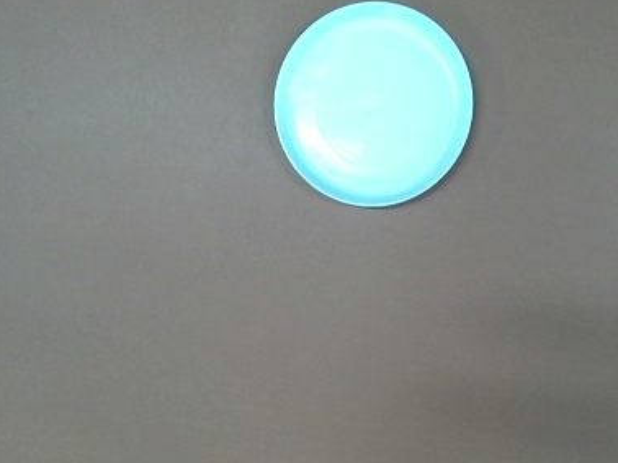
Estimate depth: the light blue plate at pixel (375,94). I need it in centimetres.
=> 59.7
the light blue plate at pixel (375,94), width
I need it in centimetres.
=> 18.4
